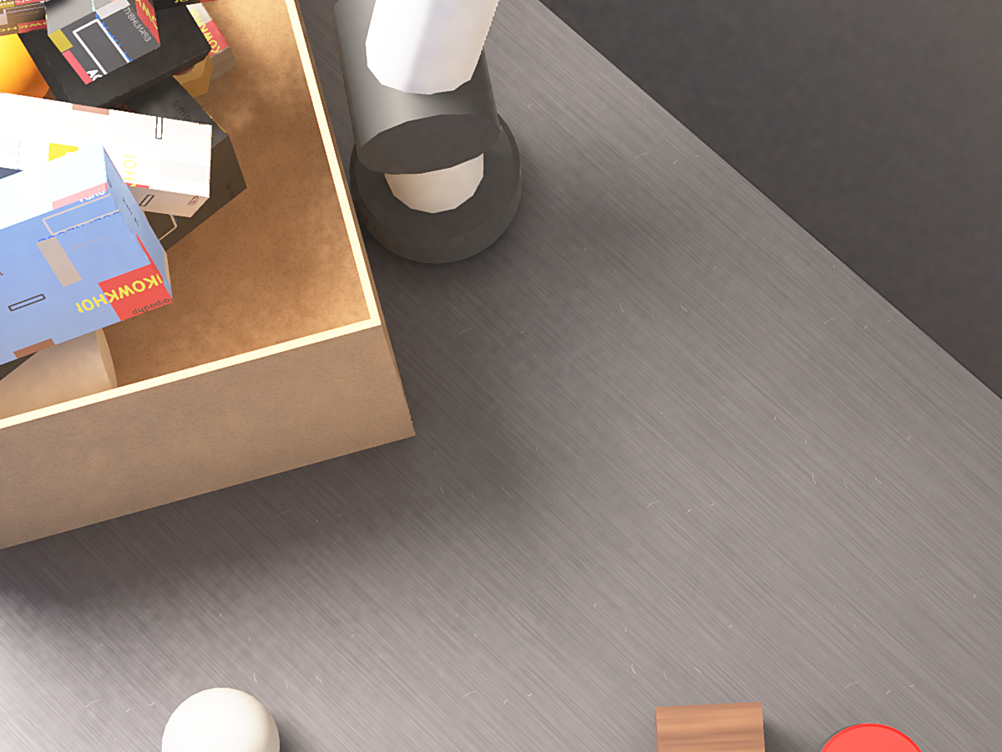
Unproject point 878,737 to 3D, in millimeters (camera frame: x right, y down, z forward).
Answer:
(202, 193, 1308)

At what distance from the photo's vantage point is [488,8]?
1.233 meters

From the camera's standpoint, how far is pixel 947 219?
82.14 inches

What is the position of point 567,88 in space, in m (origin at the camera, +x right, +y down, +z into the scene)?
(0.042, -0.180, 1.533)

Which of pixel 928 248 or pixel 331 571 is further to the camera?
pixel 928 248

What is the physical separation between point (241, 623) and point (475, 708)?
0.484 ft

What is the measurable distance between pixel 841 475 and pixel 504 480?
0.657ft

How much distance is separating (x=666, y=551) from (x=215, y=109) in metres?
0.398

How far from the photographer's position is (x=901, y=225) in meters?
2.180

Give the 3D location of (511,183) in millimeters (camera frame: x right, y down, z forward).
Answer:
(6, -116, 1480)

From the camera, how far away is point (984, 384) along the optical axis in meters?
1.466

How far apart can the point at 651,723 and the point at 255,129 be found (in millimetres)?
445

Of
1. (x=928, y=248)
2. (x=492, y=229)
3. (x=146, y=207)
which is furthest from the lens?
(x=928, y=248)

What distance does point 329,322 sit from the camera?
1.494 meters

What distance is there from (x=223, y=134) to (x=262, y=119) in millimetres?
133

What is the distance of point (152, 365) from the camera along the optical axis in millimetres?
1491

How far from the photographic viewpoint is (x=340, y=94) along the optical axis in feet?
5.050

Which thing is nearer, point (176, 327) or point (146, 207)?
point (146, 207)

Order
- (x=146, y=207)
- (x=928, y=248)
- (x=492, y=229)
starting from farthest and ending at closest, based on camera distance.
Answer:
1. (x=928, y=248)
2. (x=492, y=229)
3. (x=146, y=207)

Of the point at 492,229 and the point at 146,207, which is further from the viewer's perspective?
the point at 492,229

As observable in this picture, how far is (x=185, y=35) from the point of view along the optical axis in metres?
1.409

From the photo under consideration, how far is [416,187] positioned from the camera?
144.0 centimetres

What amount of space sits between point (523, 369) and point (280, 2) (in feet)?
0.950
